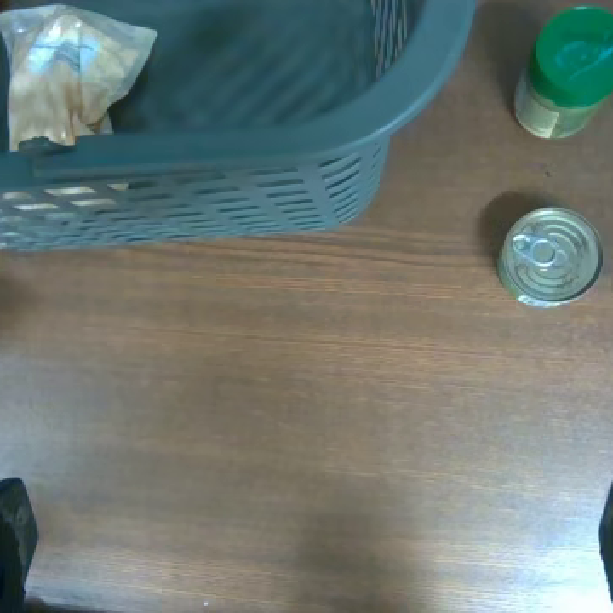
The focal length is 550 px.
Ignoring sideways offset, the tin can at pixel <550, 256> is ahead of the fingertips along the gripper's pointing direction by 33.6 cm.
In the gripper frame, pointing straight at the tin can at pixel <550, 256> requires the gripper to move down.
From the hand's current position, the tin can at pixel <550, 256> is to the right.
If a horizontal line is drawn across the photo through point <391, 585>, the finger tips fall above it.
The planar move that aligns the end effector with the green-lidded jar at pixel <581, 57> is 18.4 cm to the right and 7.0 cm up.
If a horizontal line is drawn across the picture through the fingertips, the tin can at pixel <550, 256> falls above it.
